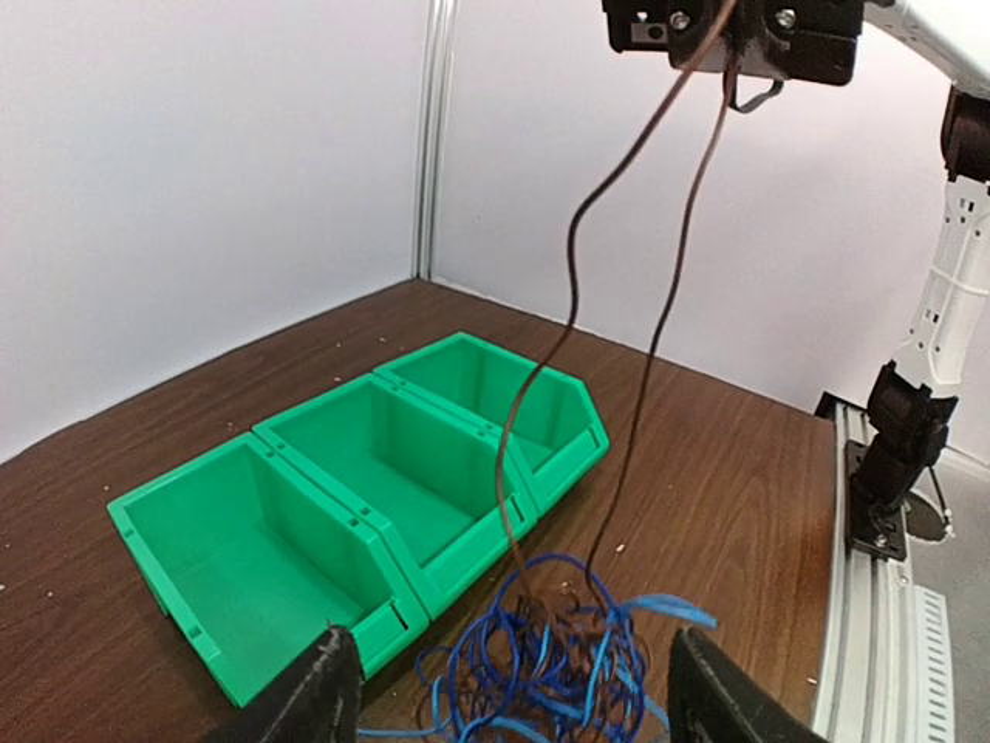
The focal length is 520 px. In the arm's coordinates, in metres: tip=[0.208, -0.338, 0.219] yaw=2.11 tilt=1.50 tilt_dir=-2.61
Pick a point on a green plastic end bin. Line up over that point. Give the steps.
Green plastic end bin: at (256, 564)
Spot straight below the gripper: below the picture
Offset right in the picture ≈ -0.168 m
Offset up in the picture ≈ 0.174 m
Picture right, in the arm's axes = (cos(yaw), sin(yaw)) = (cos(2.11), sin(2.11)) = (-0.513, 0.858)
Picture up, in the arm's axes = (-sin(yaw), cos(yaw)) = (-0.858, -0.513)
Move = offset right × picture right + offset up × picture up = -0.168 × (-0.513, 0.858) + 0.174 × (-0.858, -0.513) = (-0.063, -0.233) m
Target = tip + move = (0.208, -0.338) + (-0.063, -0.233) = (0.145, -0.571) m
Distance to move = √((-0.063)² + (-0.233)²) = 0.241 m
Lined up to begin with (within 0.02 m)? 0.241 ≥ 0.02, so no
